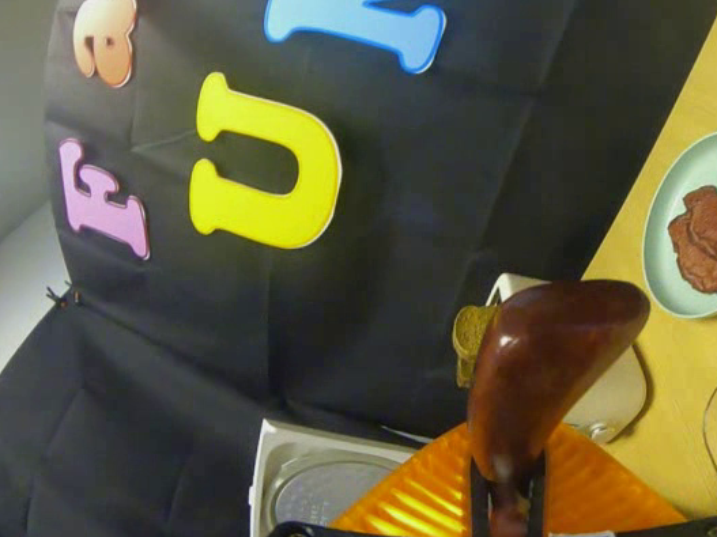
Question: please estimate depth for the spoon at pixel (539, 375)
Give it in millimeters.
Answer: 77

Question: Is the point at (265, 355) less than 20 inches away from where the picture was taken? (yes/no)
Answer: no

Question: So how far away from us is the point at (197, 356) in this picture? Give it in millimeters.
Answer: 1048

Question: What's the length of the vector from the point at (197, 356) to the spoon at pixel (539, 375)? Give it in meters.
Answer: 1.098

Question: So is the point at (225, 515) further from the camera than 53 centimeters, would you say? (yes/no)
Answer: yes

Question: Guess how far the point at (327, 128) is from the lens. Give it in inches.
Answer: 26.0

